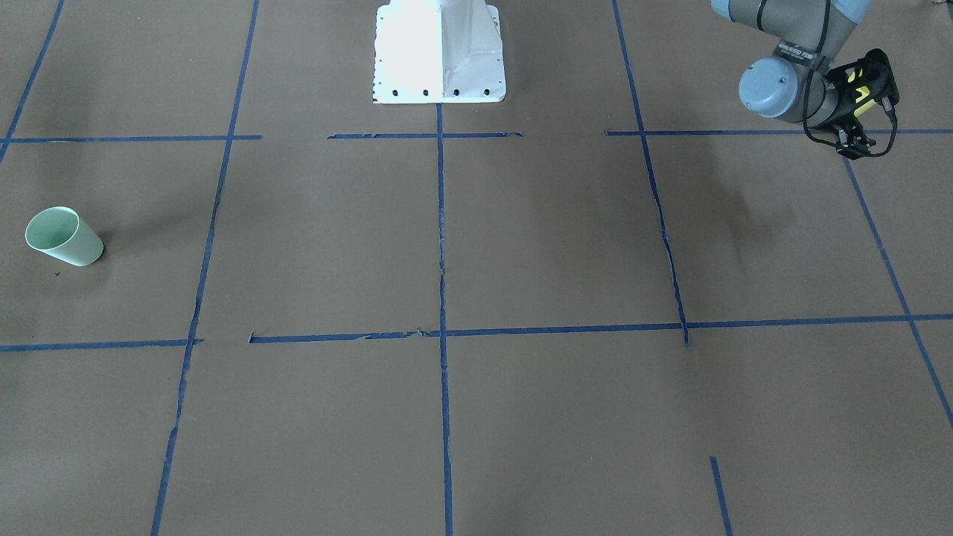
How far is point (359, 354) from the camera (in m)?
0.816
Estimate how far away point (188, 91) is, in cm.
101.4
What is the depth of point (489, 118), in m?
1.019
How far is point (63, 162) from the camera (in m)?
0.932
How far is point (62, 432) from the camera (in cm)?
75.1
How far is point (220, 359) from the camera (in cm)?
80.4
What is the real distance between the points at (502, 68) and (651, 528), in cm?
86.8
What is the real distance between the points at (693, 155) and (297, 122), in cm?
77.1
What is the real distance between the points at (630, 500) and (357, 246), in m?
0.588
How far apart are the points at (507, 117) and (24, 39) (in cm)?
98.1
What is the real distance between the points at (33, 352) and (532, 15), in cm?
111.3
